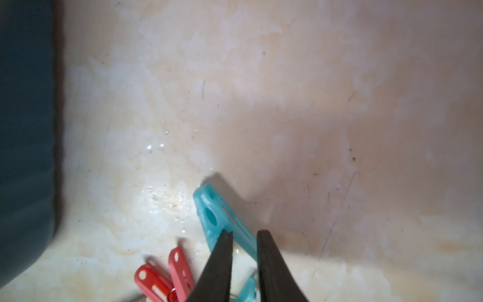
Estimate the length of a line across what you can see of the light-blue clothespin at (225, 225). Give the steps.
True size ≈ 2.2 cm
Opposite edges: (207, 241), (237, 216)
Apparent size = √((237 - 207)² + (241 - 216)²) = 39 px
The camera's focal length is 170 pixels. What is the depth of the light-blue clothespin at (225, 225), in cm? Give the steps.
Distance = focal length × true size / apparent size = 170 × 2.2 / 39 = 9.6 cm
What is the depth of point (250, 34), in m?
0.092
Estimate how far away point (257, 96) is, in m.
0.096
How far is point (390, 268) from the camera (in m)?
0.105
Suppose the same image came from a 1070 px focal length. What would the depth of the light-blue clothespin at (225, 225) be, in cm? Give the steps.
Distance = focal length × true size / apparent size = 1070 × 2.2 / 39 = 60.4 cm
